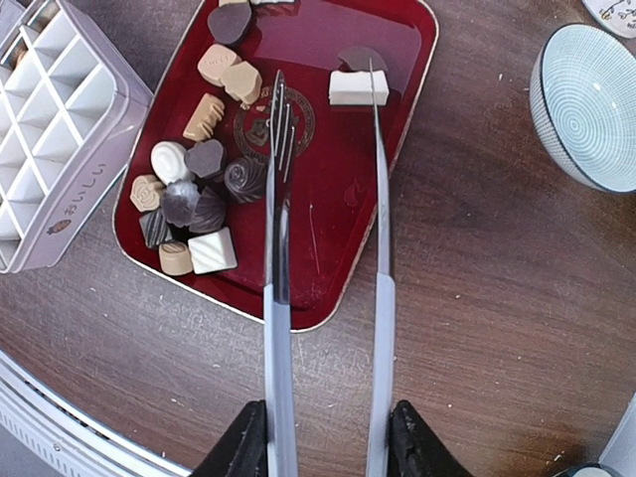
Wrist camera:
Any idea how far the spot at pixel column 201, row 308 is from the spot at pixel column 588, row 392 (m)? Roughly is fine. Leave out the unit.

0.33

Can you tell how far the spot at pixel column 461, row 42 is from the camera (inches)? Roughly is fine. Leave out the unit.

8

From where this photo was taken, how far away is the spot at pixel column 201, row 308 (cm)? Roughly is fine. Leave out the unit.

22

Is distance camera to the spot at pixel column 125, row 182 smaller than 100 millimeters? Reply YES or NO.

NO

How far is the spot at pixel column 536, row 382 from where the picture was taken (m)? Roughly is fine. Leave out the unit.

0.21

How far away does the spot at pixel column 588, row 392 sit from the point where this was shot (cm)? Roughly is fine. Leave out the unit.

21

